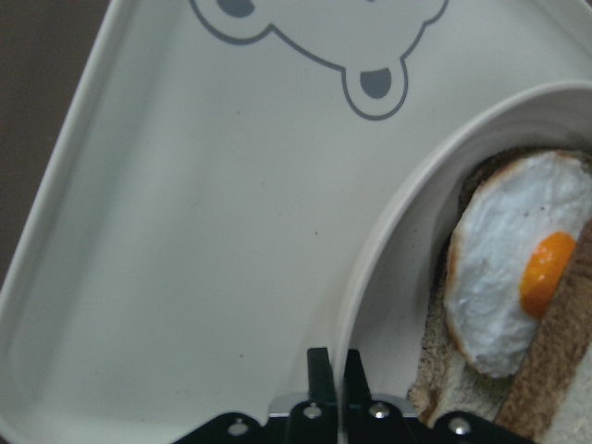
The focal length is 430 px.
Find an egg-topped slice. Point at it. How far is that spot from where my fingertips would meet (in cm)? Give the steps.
Where the fingertips would meet: at (331, 377), depth ≈ 16.0 cm
Egg-topped slice: at (524, 216), depth ≈ 15.6 cm
Forward = object depth - fingertip depth = 15.6 - 16.0 = -0.4 cm
Right of the fingertips ≈ 7.0 cm
Down from the fingertips ≈ -6.0 cm
Straight-line distance = sqrt(forward^2 + right^2 + down^2) = sqrt((-0.4)^2 + 7.0^2 + (-6.0)^2) = 9.2 cm
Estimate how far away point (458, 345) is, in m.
0.161
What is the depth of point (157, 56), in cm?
14.4
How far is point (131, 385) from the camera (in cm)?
15.1
